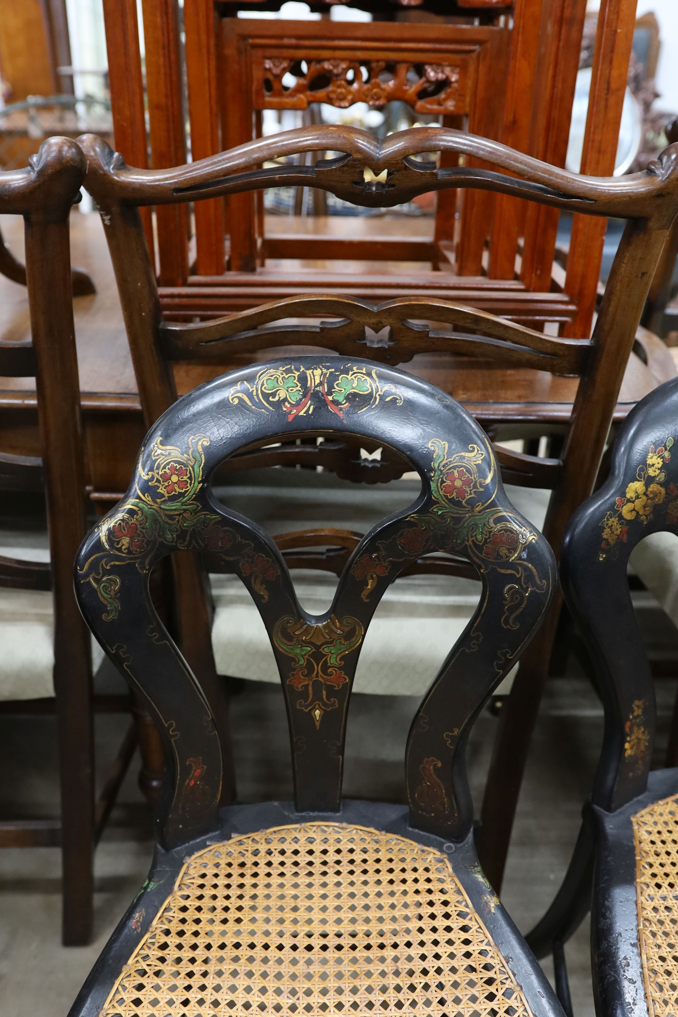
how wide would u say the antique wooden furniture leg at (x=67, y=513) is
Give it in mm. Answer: 38mm
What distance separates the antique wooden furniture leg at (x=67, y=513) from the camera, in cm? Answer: 144.1cm
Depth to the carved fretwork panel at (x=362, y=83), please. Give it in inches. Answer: 59.2in
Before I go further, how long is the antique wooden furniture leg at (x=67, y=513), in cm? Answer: 99.0cm
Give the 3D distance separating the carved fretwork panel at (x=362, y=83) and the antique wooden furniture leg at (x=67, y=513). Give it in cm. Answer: 67.7cm
